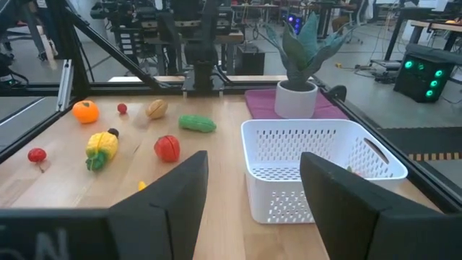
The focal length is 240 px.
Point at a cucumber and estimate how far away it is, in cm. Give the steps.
Pixel: (193, 122)
Opposite edges: (179, 119), (216, 126)
Span in the image = sqrt((216 - 179)**2 + (126 - 119)**2) = 38 px
Physical span ~ 8.6 cm
Distance = focal length * physical span / span in the image = 240 * 8.6 / 38 = 54.3 cm
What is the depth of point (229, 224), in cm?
31.6
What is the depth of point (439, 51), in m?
2.859
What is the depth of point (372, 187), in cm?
7.3
